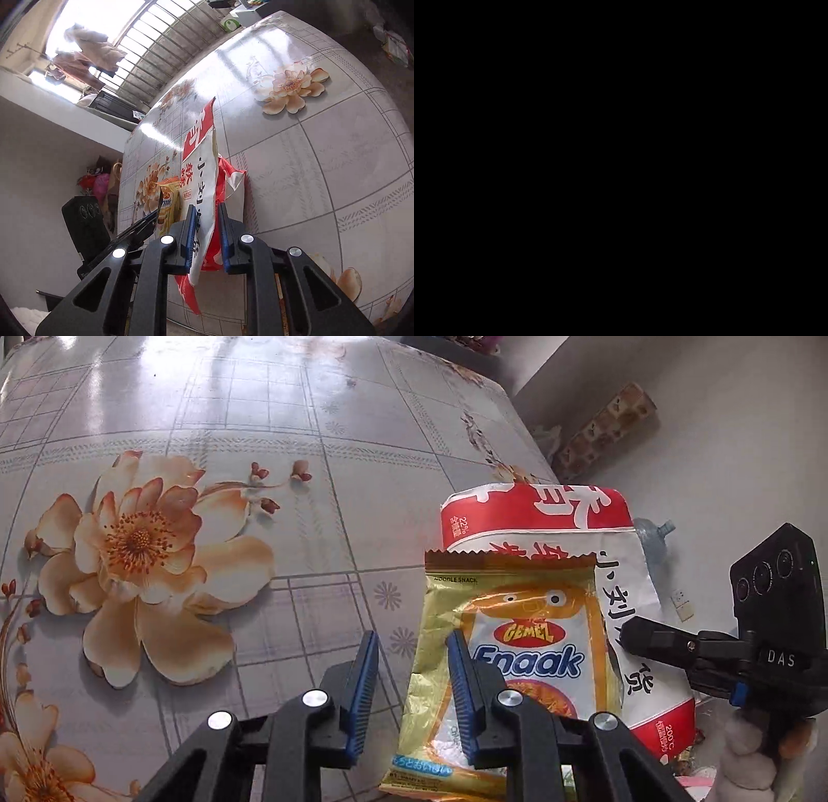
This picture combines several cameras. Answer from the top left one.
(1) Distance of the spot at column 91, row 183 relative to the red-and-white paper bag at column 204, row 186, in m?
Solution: approximately 1.410 metres
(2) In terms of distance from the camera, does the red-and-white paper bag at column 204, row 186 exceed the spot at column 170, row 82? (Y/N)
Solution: N
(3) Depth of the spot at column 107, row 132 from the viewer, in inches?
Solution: approximately 47.1 inches
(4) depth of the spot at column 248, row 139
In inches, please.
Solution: approximately 8.0 inches
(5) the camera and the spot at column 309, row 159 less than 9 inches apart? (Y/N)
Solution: Y
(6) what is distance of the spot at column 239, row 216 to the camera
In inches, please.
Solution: approximately 6.5 inches
